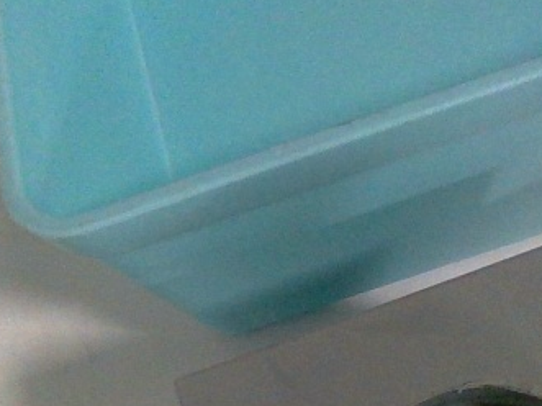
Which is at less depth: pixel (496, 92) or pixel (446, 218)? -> Of pixel (496, 92) and pixel (446, 218), the shallower in depth is pixel (496, 92).
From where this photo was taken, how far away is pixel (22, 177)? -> Measured from the camera, pixel (22, 177) is 0.121 metres away.
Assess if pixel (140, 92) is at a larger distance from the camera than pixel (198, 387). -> Yep
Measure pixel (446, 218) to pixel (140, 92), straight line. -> The distance of pixel (446, 218) from pixel (140, 92) is about 0.131 metres.
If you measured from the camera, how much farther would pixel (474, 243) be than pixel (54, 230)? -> Pixel (474, 243) is more remote from the camera than pixel (54, 230) by 0.074 metres.
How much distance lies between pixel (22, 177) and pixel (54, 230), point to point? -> Going straight from pixel (22, 177) to pixel (54, 230) covers 0.014 metres.
